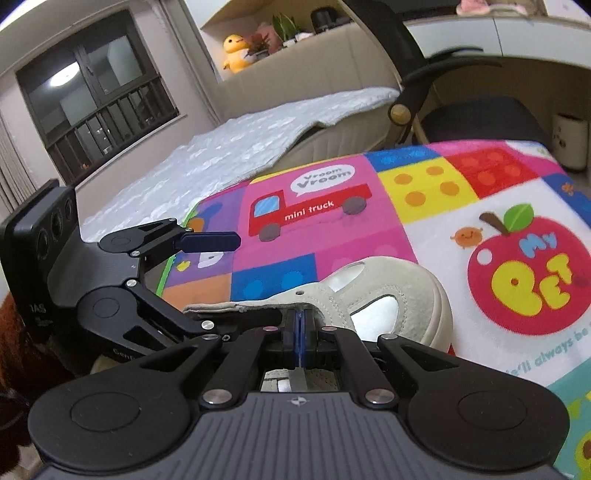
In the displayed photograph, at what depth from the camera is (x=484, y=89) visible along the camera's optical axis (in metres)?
0.910

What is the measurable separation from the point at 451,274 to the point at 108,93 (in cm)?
306.4

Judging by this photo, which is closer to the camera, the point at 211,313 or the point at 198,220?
the point at 211,313

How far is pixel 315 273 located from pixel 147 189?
1096mm

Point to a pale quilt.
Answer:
[222,158]

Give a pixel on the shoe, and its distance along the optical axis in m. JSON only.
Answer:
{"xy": [399, 291], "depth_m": 0.153}

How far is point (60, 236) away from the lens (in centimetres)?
13.8

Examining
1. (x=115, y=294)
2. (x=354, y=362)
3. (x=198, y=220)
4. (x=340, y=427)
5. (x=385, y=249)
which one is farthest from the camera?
(x=198, y=220)

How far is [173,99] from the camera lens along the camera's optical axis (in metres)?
2.318

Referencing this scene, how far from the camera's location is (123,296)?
0.146m

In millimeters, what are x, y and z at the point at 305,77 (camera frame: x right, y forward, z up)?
(43, 1316, 970)

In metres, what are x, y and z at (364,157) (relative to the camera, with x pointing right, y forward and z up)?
(0.101, 0.391, 0.143)

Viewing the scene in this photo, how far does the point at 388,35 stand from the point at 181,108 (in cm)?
250.4

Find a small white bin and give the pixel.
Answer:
[570,140]

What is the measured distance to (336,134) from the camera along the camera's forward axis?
823 mm

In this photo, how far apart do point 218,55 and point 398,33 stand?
176.8cm

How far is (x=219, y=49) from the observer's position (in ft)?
5.818

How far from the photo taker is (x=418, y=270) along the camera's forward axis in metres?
0.164

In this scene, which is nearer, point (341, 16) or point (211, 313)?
point (211, 313)

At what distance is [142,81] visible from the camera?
2.077m
